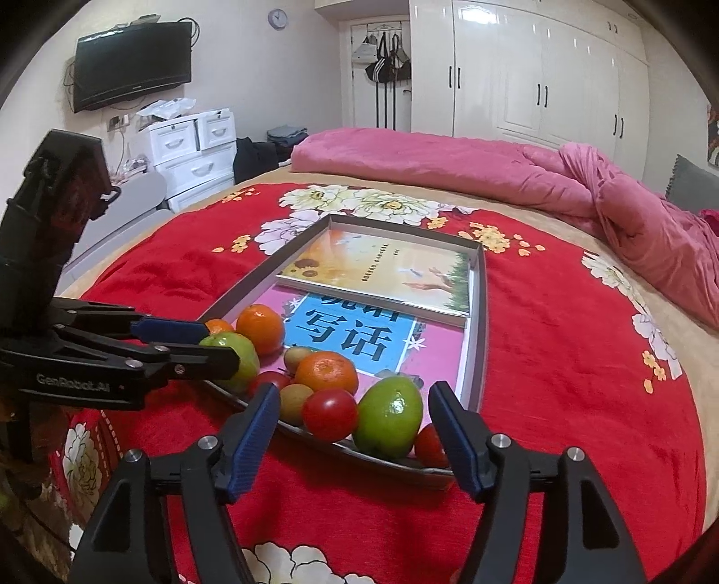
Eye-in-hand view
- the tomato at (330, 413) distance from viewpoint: 129 mm
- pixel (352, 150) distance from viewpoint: 705 mm
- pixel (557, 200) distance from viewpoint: 522 mm
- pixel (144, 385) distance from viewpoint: 91 mm
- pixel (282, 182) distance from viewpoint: 700 mm
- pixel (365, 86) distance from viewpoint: 2430 mm
